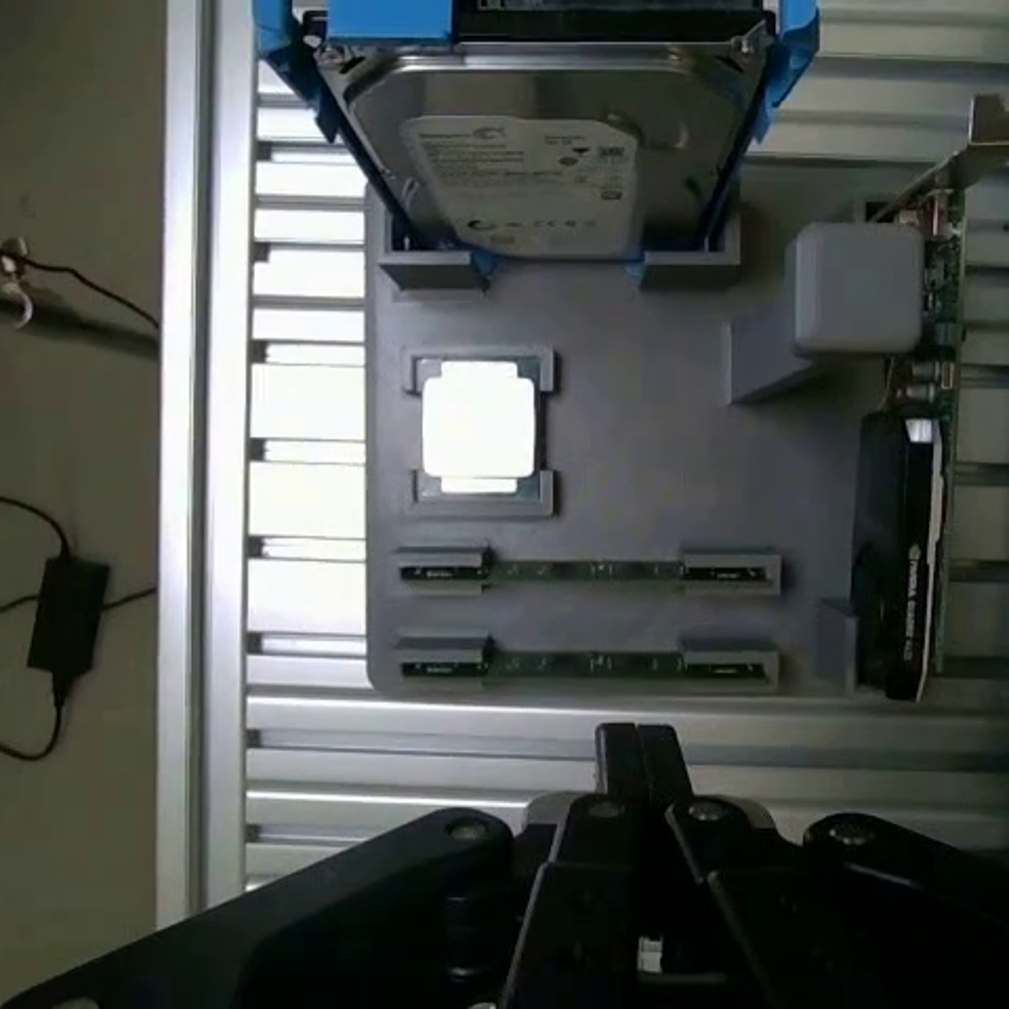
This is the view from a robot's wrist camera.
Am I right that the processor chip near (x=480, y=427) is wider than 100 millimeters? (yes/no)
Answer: No.
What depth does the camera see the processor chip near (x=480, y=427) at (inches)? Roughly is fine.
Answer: 12 inches.
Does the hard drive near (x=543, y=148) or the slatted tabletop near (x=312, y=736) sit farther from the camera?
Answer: The slatted tabletop.
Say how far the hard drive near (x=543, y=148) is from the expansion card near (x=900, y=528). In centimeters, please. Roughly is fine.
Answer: 15 centimeters.
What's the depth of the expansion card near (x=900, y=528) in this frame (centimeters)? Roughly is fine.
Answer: 25 centimeters.
